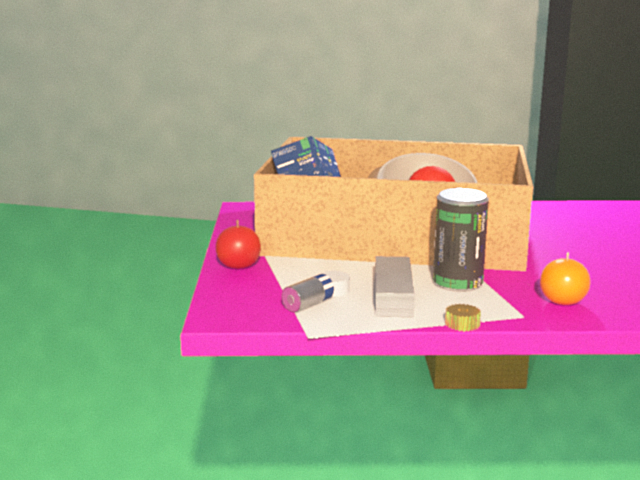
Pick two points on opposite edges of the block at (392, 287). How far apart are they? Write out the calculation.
Physical size ≈ 4.6 cm
Endpoints: (375, 287), (413, 287)
Size in the image = 413 - 375 = 38 px
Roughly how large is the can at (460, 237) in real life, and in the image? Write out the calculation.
Physical size ≈ 13.1 cm
Endpoints: (458, 291), (463, 189)
Size in the image = √((463 - 458)² + (291 - 189)²) = 102 px
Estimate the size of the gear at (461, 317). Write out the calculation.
Physical size ≈ 4.0 cm
Endpoints: (445, 317), (480, 317)
Size in the image = 480 - 445 = 35 px
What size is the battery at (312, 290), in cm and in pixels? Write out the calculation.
Physical size ≈ 6.7 cm
Endpoints: (283, 302), (332, 283)
Size in the image = √((332 - 283)² + (302 - 283)²) = 53 px
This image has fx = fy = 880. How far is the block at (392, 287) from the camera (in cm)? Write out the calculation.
Distance = focal length · physical size / size in the image = 880 · 4.6 / 38 = 106.5 cm
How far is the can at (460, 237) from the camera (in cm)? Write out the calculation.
Distance = focal length · physical size / size in the image = 880 · 13.1 / 102 = 113.0 cm
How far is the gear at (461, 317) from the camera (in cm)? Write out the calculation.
Distance = focal length · physical size / size in the image = 880 · 4.0 / 35 = 100.6 cm
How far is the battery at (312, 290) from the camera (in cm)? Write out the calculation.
Distance = focal length · physical size / size in the image = 880 · 6.7 / 53 = 111.2 cm
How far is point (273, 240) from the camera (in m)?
1.26
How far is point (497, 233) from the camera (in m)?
1.21
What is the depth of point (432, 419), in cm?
252.1
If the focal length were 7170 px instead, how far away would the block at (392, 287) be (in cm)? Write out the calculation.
Distance = focal length · physical size / size in the image = 7170 · 4.6 / 38 = 867.9 cm
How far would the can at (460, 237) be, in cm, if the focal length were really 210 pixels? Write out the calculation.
Distance = focal length · physical size / size in the image = 210 · 13.1 / 102 = 27.0 cm
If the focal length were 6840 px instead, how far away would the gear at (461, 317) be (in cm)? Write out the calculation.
Distance = focal length · physical size / size in the image = 6840 · 4.0 / 35 = 781.7 cm
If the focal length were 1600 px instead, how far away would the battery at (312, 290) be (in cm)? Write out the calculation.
Distance = focal length · physical size / size in the image = 1600 · 6.7 / 53 = 202.3 cm
